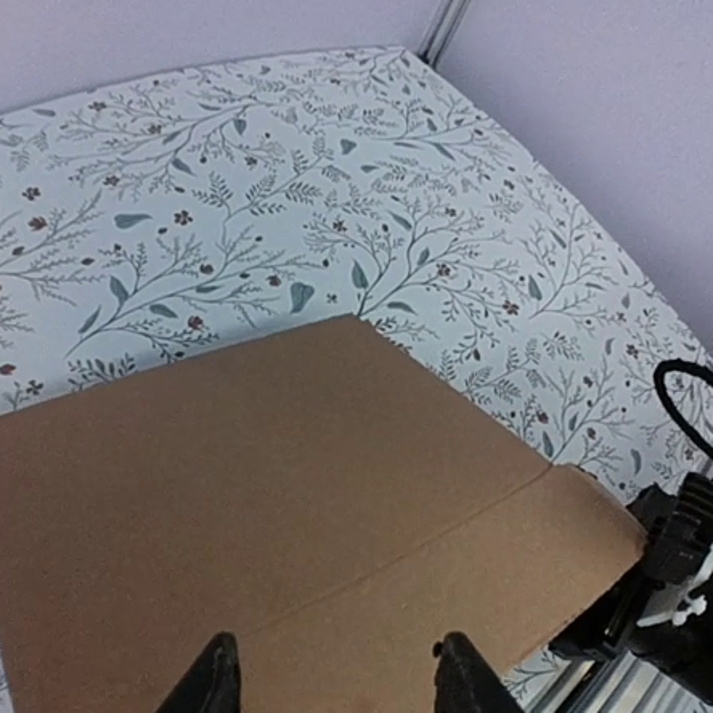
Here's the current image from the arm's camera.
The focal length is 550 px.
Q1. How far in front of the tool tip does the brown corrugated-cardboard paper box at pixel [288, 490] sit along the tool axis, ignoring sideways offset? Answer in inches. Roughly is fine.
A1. 5 in

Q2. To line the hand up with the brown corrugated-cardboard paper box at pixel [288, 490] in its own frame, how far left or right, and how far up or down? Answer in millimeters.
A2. left by 23 mm, then down by 58 mm

